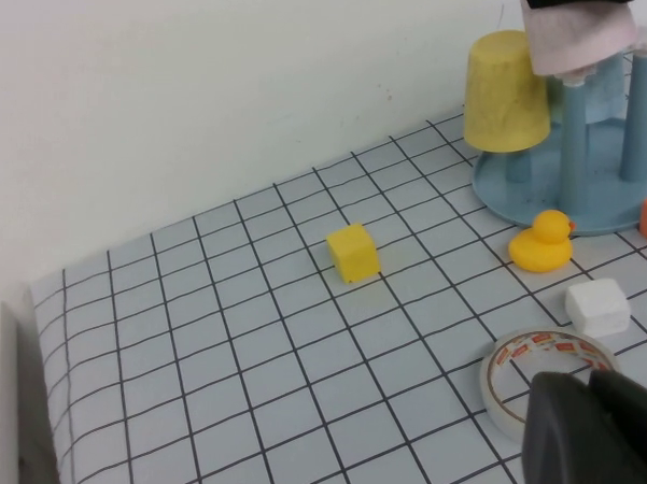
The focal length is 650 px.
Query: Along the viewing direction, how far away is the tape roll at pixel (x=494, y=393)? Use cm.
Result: Roughly 44.0 cm from the viewpoint.
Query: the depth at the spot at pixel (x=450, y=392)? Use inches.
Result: Depth: 18.5 in.
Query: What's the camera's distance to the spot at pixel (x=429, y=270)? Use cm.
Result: The depth is 57.0 cm.
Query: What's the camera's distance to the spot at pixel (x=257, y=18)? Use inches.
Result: 24.5 in from the camera.
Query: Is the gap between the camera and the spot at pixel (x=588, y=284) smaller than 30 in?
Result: Yes.
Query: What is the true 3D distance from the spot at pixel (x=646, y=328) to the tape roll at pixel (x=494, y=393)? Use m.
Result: Best guess: 0.126 m.
